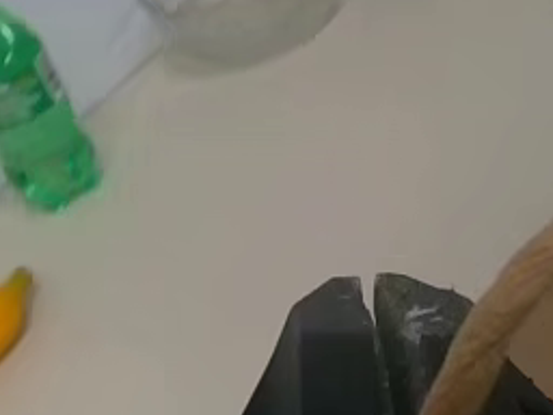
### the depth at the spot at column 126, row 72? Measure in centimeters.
about 74 cm

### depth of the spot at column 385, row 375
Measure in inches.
about 3 in

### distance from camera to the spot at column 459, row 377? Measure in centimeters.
about 6 cm

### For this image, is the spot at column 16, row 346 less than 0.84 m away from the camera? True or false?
true

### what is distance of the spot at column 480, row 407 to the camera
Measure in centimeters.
about 7 cm

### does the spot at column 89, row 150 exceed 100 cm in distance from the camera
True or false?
false

